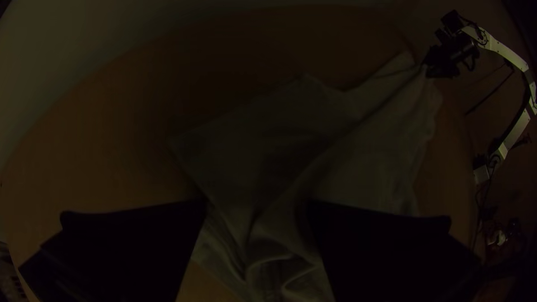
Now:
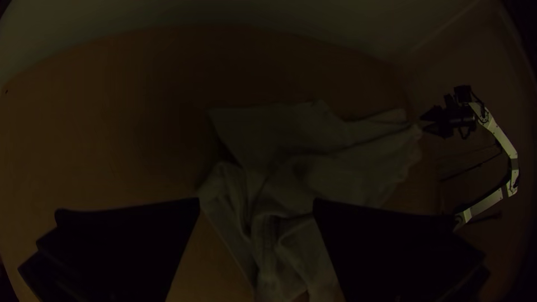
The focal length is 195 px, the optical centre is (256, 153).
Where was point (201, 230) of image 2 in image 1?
[199, 280]
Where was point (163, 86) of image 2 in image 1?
[118, 132]
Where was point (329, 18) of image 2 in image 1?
out of view
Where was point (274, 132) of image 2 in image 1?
[256, 137]
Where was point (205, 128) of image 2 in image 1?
[171, 165]
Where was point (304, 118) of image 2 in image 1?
[293, 105]
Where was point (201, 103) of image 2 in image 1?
[160, 135]
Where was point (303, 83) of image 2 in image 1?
[281, 61]
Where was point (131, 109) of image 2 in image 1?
[96, 170]
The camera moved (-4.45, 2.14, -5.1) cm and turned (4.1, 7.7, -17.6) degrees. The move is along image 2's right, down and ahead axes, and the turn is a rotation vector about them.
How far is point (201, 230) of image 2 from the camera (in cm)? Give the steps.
In image 1: (199, 280)
Lens distortion: too large to triangulate
Depth ≈ 16.5 cm
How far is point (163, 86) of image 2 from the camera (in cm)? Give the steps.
In image 1: (118, 132)
Lens distortion: too large to triangulate
Depth ≈ 19.8 cm
